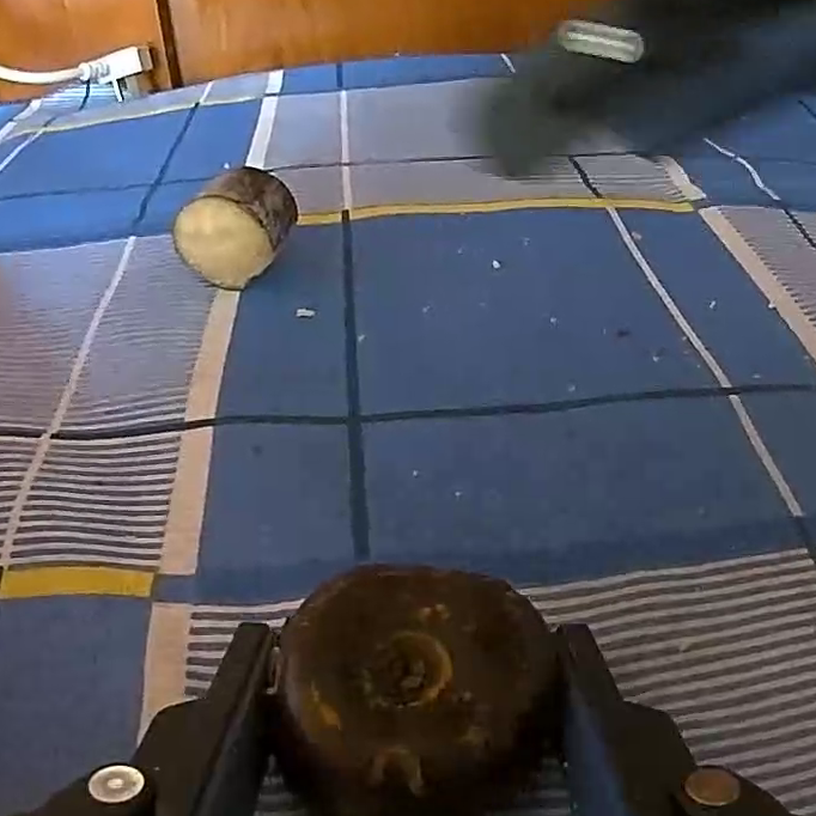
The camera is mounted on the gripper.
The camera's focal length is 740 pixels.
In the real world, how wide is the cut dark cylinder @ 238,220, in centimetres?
3.8 cm
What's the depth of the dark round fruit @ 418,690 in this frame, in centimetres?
9.6 cm
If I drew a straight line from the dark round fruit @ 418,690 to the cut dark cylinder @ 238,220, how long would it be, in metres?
0.153 m
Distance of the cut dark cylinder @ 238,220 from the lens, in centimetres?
20.0 cm
